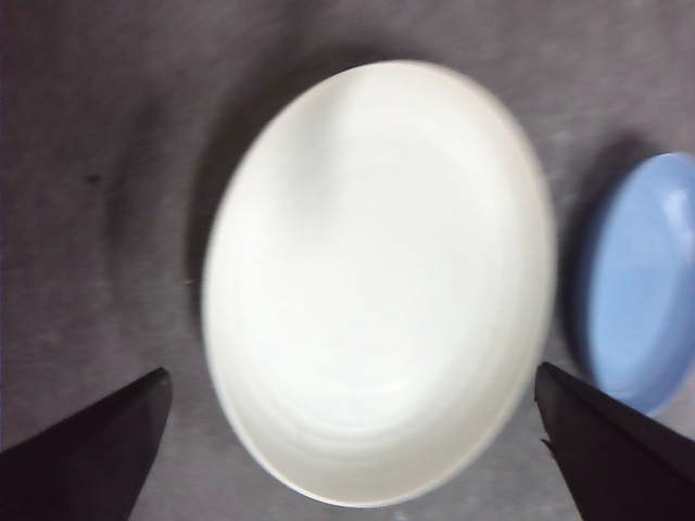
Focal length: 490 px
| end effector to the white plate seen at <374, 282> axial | 12 cm |
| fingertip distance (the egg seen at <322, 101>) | Not in view |
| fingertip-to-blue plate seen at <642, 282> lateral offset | 22 cm right |
